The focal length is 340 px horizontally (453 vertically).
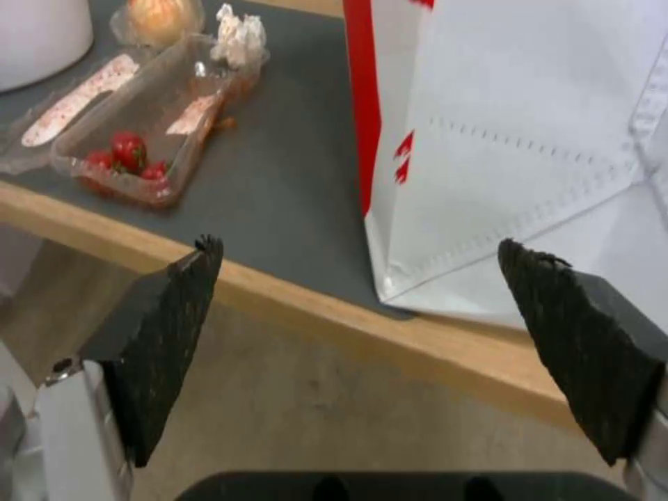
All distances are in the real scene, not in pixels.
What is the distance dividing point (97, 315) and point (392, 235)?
122.2 centimetres

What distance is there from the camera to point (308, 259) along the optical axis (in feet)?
0.82

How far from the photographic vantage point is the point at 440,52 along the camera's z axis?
15.0cm

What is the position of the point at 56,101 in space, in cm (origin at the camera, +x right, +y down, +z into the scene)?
(-27.8, -11.3, 33.2)

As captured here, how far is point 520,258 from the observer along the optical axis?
0.368ft

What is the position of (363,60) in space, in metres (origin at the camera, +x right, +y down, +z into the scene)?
(0.016, -0.084, 0.195)

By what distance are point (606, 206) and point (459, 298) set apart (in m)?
0.08

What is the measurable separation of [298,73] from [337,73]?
1.90 inches

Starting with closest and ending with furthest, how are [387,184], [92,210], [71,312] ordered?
1. [387,184]
2. [92,210]
3. [71,312]

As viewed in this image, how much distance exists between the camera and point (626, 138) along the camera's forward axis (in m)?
0.14

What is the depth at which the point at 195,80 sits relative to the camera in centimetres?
37.9

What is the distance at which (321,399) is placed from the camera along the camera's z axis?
3.152 ft

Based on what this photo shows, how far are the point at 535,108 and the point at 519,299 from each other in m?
0.07

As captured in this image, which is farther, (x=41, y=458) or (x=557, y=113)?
(x=557, y=113)

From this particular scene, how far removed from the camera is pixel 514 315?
0.20 meters

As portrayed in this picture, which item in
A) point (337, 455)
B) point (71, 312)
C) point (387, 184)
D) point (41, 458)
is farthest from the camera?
point (71, 312)

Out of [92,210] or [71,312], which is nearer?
[92,210]

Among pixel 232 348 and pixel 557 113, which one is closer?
pixel 557 113

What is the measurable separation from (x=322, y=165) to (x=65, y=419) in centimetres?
26.4

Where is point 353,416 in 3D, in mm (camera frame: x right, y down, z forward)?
(51, 342, 941)

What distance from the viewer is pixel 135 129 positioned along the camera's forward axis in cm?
30.9

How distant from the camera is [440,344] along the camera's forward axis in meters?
0.22

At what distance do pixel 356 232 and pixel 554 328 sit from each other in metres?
0.18
